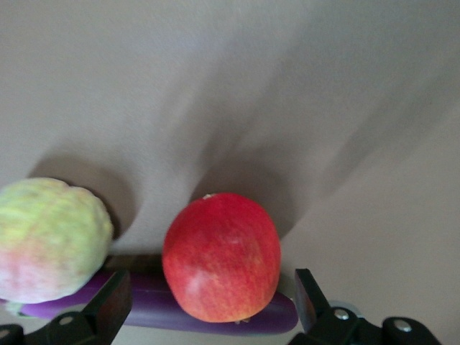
Gripper vs the peach at pixel <50, 237> in the camera picture: move up or move down to point straight at it?
Answer:
up
Lining up with the purple eggplant at pixel <136, 313> — what's the left/right and up/down move for the gripper? (Unit: cm) Positive means right and up.
Answer:
-5.6, -4.2
Quick check: fingertips to the purple eggplant at pixel <136, 313>, along the approach axis, how far? (Unit: cm)
Answer:
2.8
In this wrist-cam shot, is the peach at pixel <50, 237> right of the fingers?
Answer:
No.
